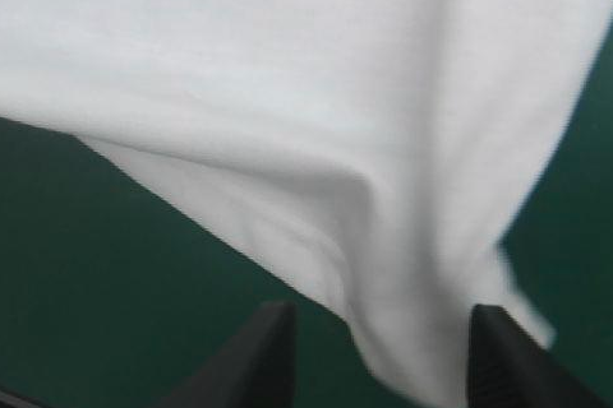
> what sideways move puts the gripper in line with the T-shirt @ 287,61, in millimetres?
left by 23mm
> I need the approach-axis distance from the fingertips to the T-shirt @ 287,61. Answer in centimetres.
5.7cm
